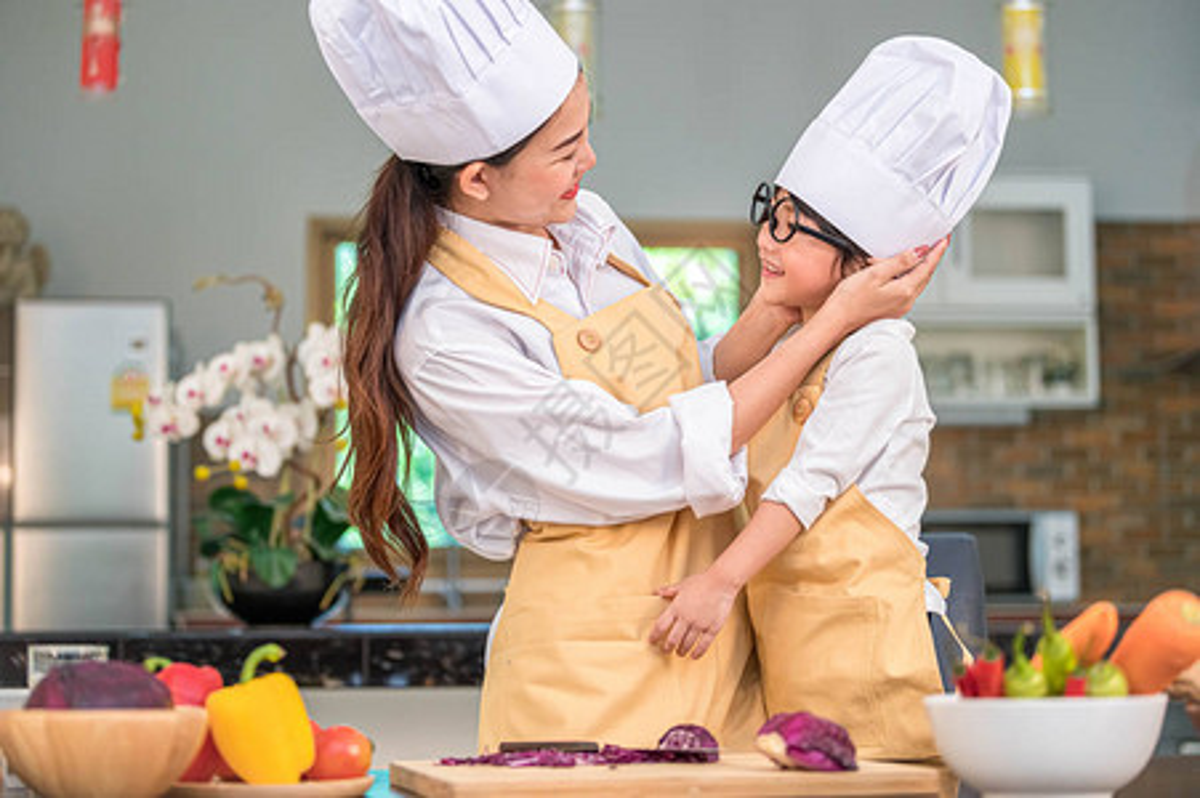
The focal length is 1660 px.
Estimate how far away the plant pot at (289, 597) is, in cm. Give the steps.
Endpoints: (215, 591), (329, 589)
Actual size ~ 20.3 cm
Size in the image = sqrt((329 - 215)**2 + (591 - 589)**2) = 114 px
Depth = focal length * actual size / size in the image = 1660 * 20.3 / 114 = 295.6 cm
